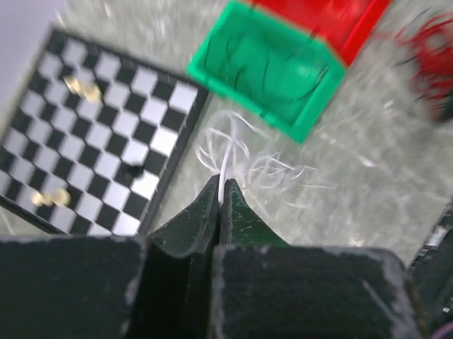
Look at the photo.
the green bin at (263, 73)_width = 11.8 cm.
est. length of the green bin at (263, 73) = 18.2 cm.
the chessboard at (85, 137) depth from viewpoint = 50.6 cm.
